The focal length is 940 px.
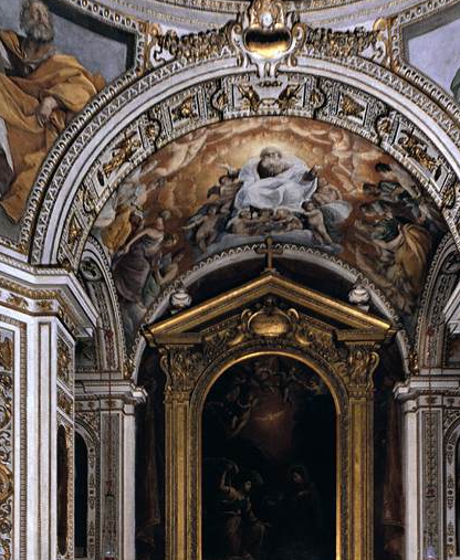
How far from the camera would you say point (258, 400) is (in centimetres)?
1614

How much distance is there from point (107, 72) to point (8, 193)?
74.2 inches

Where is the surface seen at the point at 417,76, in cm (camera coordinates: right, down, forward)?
(223, -240, 1128)

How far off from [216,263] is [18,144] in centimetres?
628

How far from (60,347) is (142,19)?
3.97 metres

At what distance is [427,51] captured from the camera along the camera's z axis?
1109 centimetres

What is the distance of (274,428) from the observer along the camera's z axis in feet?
52.4

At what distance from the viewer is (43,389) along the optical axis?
10892 millimetres

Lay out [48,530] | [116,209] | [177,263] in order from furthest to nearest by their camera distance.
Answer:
[177,263] > [116,209] > [48,530]

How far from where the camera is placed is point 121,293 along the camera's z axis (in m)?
15.6

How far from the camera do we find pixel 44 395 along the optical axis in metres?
10.9

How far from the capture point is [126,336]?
16045 mm

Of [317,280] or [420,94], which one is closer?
[420,94]

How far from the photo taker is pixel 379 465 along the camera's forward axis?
1586 cm

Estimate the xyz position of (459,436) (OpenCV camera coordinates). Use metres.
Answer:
(3.85, 2.63, 15.38)

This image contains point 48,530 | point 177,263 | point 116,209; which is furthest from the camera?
point 177,263

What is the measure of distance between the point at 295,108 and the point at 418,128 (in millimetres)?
1722

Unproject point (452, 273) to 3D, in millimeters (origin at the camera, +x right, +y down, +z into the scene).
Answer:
(3540, -103, 14767)

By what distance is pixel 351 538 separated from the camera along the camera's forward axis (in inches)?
603

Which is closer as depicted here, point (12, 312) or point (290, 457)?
point (12, 312)

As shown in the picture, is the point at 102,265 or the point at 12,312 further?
the point at 102,265

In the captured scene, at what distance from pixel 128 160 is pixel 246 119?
5.76ft

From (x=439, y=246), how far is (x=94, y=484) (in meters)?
6.93
